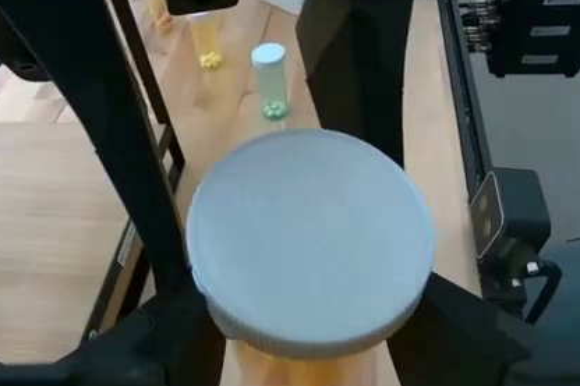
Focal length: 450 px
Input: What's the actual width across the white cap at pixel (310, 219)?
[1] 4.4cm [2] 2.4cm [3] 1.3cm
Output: [1] 4.4cm
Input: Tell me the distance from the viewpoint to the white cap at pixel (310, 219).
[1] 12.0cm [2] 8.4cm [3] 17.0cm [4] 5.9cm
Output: [2] 8.4cm
